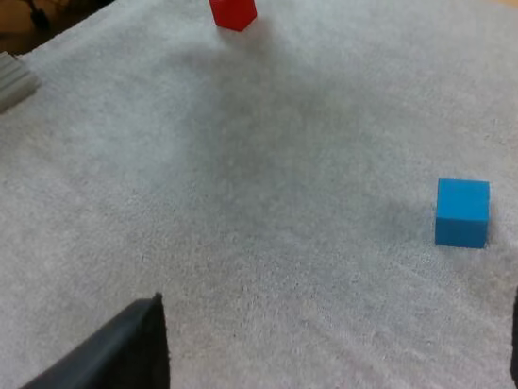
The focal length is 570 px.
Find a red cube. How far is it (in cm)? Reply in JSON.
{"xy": [231, 1], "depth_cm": 68.3}
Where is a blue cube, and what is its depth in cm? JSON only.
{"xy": [462, 209], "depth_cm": 45.4}
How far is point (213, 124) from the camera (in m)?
0.608
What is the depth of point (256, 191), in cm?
53.9
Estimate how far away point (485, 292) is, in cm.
44.5
